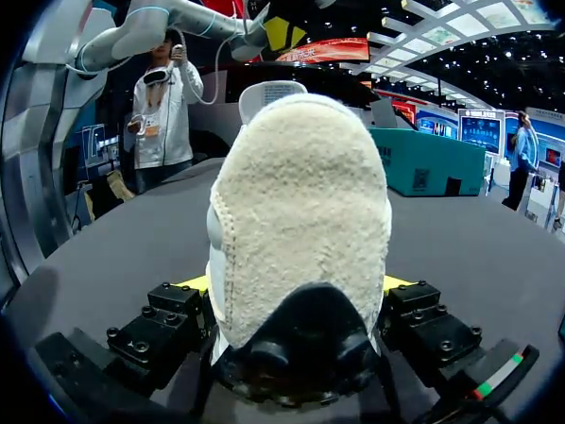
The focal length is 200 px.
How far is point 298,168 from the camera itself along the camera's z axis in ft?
0.189

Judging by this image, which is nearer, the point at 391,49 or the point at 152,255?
the point at 152,255

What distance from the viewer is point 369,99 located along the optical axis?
7.344 ft

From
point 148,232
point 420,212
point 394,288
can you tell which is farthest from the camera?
point 420,212

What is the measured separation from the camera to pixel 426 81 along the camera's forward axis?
4254 mm

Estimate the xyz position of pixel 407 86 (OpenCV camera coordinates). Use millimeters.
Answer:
(3928, -3964, 4499)

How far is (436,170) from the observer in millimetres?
334

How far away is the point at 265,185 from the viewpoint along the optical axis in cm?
5.9

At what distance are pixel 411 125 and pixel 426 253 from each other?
3.128 metres

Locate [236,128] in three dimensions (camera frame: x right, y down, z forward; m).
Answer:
(-0.595, -1.050, 2.356)

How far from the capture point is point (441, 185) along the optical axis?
0.347m

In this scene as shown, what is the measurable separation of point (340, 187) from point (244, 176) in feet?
0.096

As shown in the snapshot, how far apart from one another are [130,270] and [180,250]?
0.215 ft

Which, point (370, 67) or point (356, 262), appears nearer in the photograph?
point (356, 262)

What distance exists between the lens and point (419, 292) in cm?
6.7

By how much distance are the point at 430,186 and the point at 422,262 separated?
0.901 feet

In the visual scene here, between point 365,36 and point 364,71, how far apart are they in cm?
118.9

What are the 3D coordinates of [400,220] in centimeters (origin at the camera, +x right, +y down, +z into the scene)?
(17.5, 1.4, 26.3)

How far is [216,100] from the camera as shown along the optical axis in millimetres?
2297

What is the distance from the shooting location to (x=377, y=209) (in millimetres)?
61

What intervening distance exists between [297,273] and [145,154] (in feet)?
3.899

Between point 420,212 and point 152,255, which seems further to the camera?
point 420,212

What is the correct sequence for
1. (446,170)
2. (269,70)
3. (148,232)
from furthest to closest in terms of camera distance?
(269,70)
(446,170)
(148,232)
